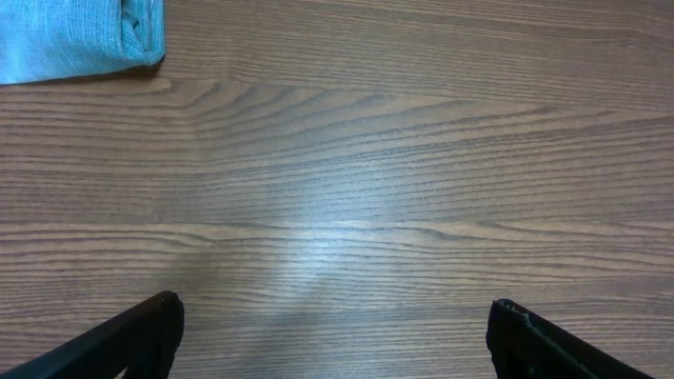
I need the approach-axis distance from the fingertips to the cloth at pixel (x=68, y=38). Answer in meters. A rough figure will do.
0.18 m.
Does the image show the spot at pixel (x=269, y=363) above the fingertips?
No.
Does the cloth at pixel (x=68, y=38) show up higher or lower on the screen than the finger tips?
Higher.
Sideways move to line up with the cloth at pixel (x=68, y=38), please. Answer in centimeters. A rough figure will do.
Left 18 cm.
